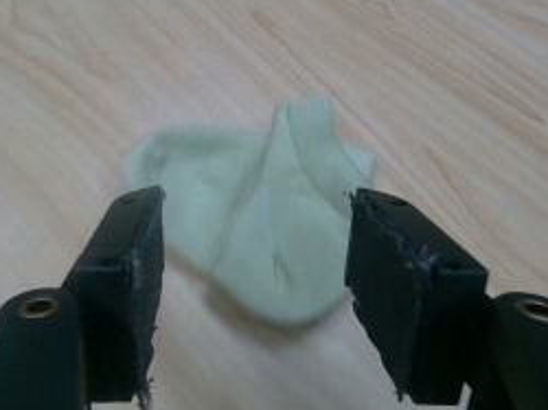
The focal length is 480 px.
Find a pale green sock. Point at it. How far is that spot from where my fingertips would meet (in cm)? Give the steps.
Where the fingertips would meet: at (247, 233), depth ≈ 11.2 cm
Pale green sock: at (257, 187), depth ≈ 20.4 cm
Forward = object depth − fingertip depth = 20.4 − 11.2 = 9.2 cm
Right of the fingertips ≈ 1.2 cm
Down from the fingertips ≈ -1.4 cm
Distance = √(forward² + right² + down²) = √(9.2² + 1.2² + (-1.4)²) = 9.4 cm
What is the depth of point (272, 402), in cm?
16.4
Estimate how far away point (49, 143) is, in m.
0.213
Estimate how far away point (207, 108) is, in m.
0.225
